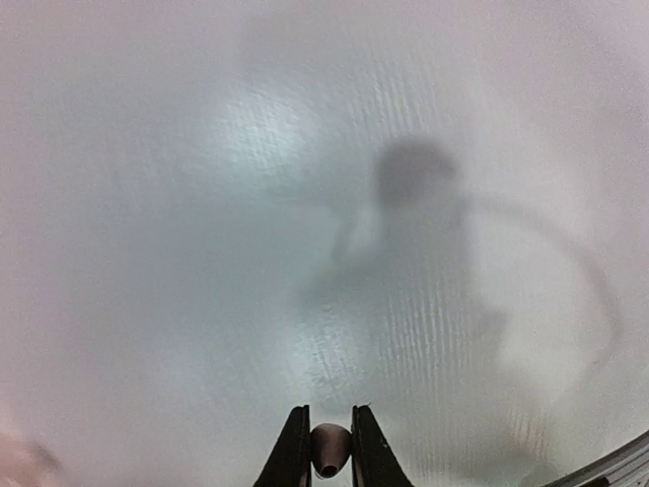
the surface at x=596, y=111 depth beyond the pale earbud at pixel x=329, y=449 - 6.6cm
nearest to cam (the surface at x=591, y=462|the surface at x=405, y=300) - the surface at x=405, y=300
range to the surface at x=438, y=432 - 20.2cm
